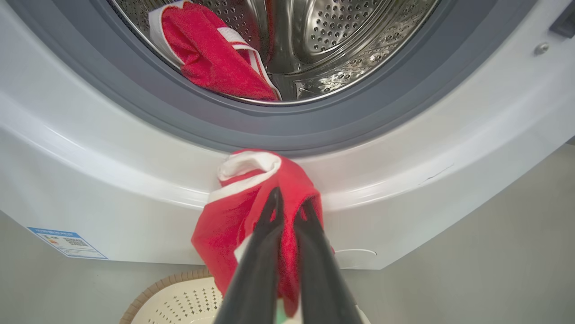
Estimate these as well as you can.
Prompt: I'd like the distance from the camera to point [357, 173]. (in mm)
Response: 245 millimetres

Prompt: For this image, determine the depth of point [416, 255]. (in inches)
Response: 20.1 inches

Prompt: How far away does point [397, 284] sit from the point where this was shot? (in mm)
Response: 463 millimetres

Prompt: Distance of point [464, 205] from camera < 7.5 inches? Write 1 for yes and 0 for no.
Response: 0

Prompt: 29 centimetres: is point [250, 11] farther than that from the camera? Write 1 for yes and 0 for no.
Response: 1

